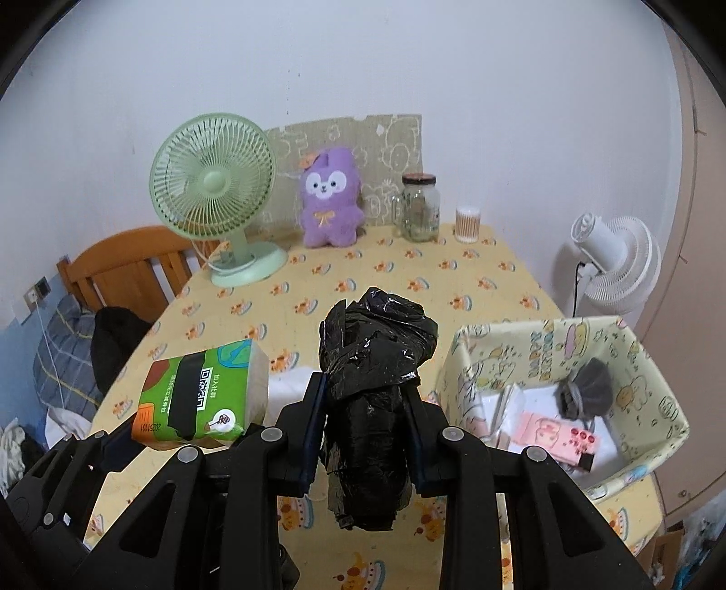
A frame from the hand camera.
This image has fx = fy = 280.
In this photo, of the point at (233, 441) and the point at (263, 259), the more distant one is the point at (263, 259).
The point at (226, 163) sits 13.8in from the camera.
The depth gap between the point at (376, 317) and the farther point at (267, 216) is 21.5in.
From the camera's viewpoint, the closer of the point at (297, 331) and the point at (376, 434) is the point at (376, 434).
